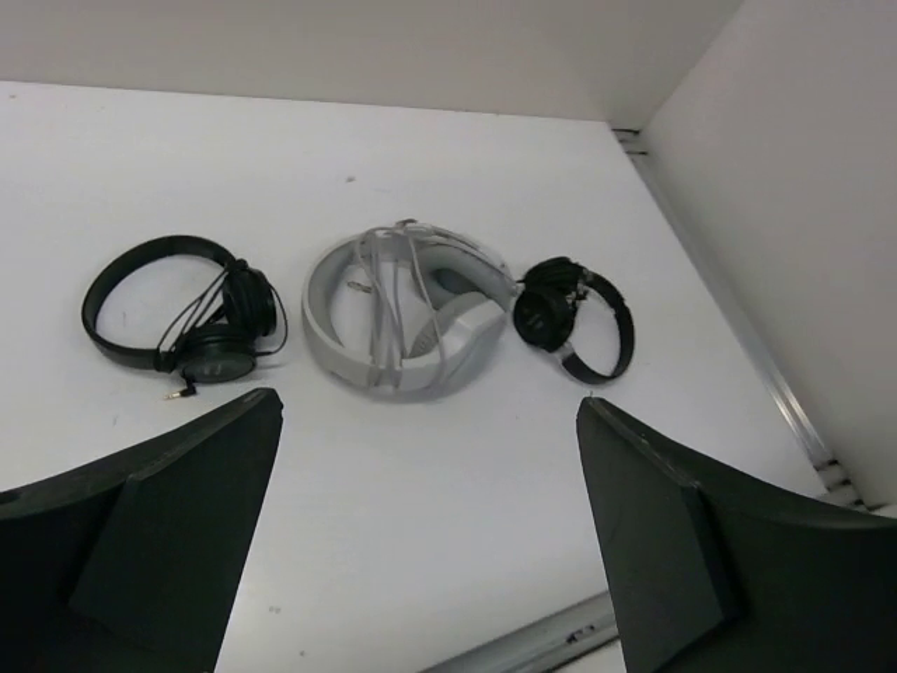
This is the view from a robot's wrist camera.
How far is the pale ear cup @ x=428, y=340 from where the fingertips are? Round it. Tell me briefly.
Answer: Something like 40 centimeters.
